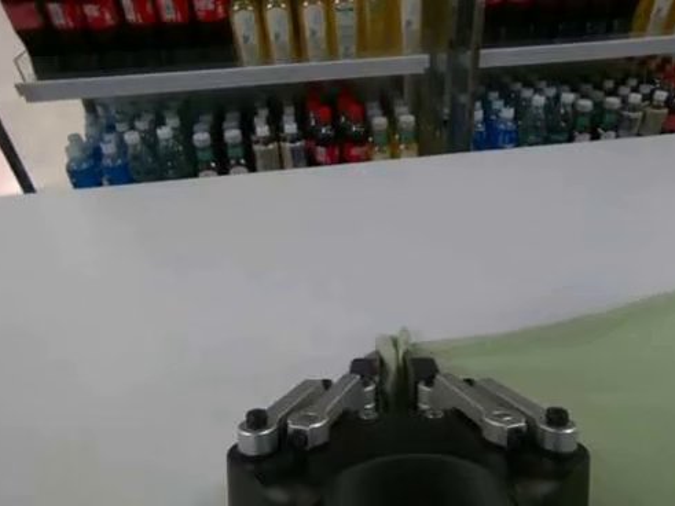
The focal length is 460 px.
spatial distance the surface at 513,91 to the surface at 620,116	29.4 cm.
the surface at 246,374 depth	24.2 cm.
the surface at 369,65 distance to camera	103.0 cm.
